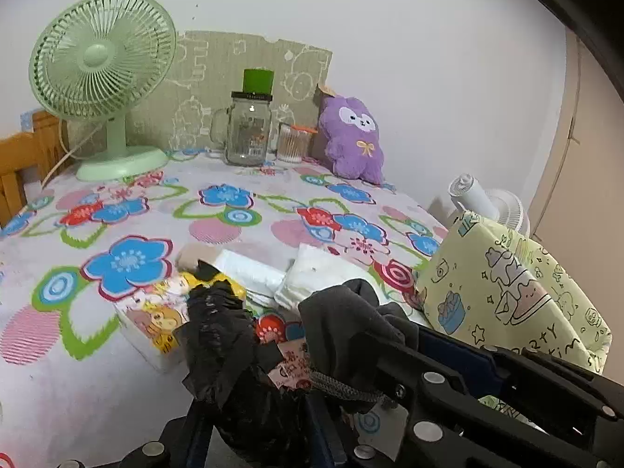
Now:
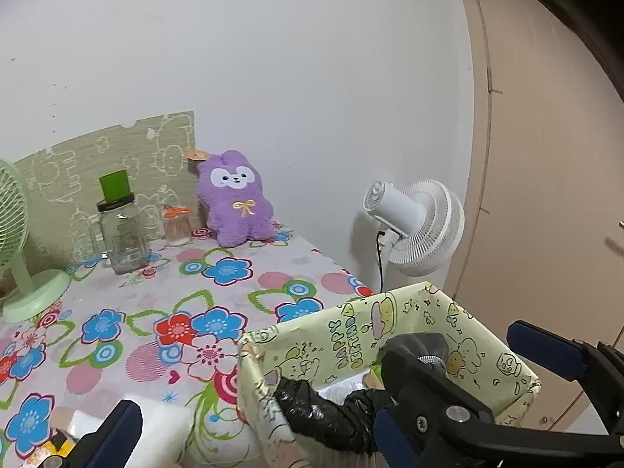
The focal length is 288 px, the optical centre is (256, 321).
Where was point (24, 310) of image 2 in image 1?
[110, 172]
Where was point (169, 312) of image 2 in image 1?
[306, 203]
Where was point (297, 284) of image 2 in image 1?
[415, 223]
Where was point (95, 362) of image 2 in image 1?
[228, 220]
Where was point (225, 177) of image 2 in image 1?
[353, 117]
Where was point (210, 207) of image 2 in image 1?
[332, 137]
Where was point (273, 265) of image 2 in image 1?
[390, 203]
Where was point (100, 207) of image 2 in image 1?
[237, 93]
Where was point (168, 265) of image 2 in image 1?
[286, 171]
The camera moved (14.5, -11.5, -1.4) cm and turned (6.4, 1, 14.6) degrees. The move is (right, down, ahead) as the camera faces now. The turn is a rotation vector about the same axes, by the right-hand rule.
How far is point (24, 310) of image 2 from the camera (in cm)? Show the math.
In image 1: (110, 172)
Lens distortion: too large to triangulate
Depth by eye ≈ 40.6 cm
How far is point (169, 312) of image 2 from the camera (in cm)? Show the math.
In image 1: (306, 203)
Lens distortion: too large to triangulate
Depth by eye ≈ 39.0 cm
